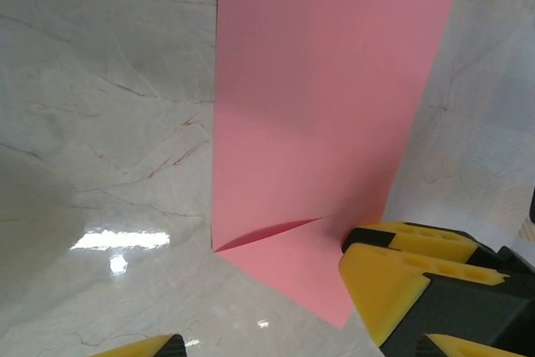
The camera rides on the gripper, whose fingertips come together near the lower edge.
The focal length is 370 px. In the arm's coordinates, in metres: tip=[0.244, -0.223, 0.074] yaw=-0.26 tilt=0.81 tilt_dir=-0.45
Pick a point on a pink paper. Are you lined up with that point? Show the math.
Pink paper: at (323, 67)
Where the gripper would land if lowered vertically: (177, 252)
Offset right in the image: about 0.070 m
Offset up in the image: about 0.050 m
Image right, in the arm's axes = (cos(yaw), sin(yaw)) = (cos(-0.26), sin(-0.26)) = (0.966, -0.257)
Image up, in the arm's axes = (-sin(yaw), cos(yaw)) = (0.257, 0.966)
Move = offset right * image right + offset up * image up = 0.070 * (0.966, -0.257) + 0.050 * (0.257, 0.966) = (0.080, 0.030) m
Goal = tip + move = (0.244, -0.223) + (0.080, 0.030) = (0.324, -0.193) m
Length of the move = sqrt(0.080^2 + 0.030^2) = 0.085 m
Lined up (within 0.02 m)? 0.085 >= 0.02, so no
